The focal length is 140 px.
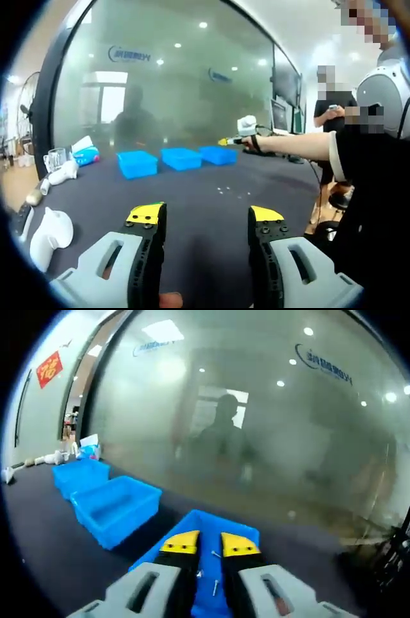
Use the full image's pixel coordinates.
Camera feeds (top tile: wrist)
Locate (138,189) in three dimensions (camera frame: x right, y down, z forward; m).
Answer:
(-0.184, 0.105, 0.310)

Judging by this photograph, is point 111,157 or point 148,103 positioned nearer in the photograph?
point 111,157

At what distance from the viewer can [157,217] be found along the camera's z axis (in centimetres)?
7.9

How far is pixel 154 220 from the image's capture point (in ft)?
0.247

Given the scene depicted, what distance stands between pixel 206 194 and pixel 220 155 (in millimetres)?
264

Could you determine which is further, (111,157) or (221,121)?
(221,121)

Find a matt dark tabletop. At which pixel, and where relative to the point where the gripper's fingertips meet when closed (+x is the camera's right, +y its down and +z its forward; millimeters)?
(192, 205), offset (-33, 70, 148)

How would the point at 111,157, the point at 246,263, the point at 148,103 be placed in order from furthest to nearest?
the point at 148,103 > the point at 111,157 > the point at 246,263

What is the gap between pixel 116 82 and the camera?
1.597 feet

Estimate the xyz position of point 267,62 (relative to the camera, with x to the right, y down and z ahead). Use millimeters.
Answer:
(699, -1028, 1274)

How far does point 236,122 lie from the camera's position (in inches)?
42.00

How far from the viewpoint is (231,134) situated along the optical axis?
1046mm

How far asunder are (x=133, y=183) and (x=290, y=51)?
290.3cm

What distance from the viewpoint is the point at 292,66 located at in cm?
88.9

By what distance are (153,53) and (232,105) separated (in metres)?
0.675

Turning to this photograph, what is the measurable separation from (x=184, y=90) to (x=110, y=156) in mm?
542

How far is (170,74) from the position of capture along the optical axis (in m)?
0.655

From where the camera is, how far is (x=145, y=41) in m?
0.508
